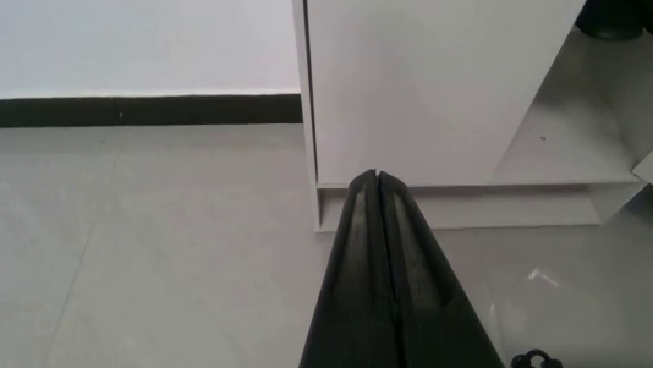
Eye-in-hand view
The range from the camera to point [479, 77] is 0.361 meters.
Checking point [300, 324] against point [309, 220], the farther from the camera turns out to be point [309, 220].
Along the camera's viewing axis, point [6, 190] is 0.647 meters out.
